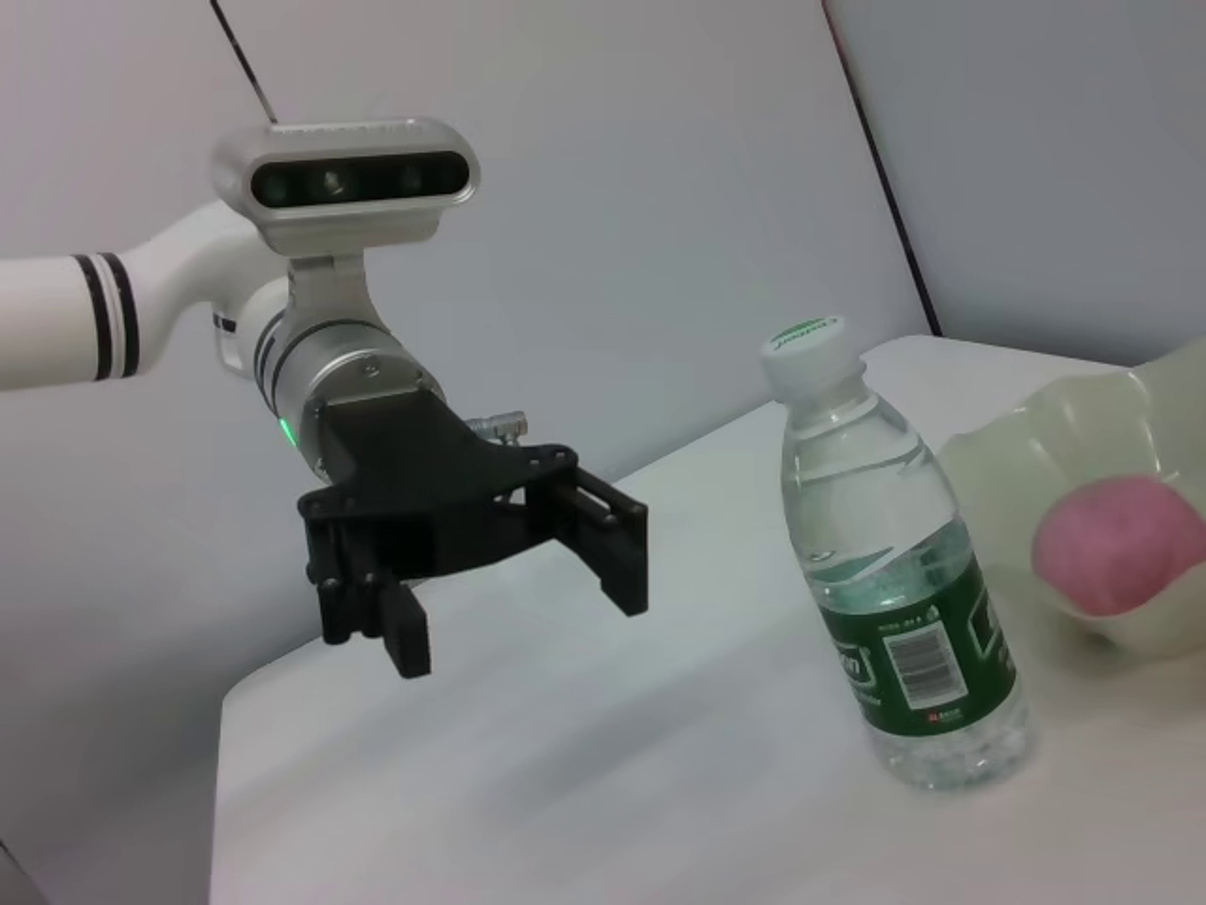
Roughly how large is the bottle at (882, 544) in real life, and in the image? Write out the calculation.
Physical size ≈ 17.8 cm
Opposite edges: (797, 325), (975, 783)
Apparent size = √((975 - 797)² + (783 - 325)²) = 491 px
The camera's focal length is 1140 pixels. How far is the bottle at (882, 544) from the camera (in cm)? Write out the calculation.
Distance from the camera = focal length × physical size / apparent size = 1140 × 17.8 / 491 = 41.3 cm
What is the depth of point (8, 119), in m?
0.720
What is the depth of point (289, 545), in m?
0.827
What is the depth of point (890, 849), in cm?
40.5
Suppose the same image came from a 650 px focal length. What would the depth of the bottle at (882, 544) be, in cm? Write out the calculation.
Distance from the camera = focal length × physical size / apparent size = 650 × 17.8 / 491 = 23.6 cm
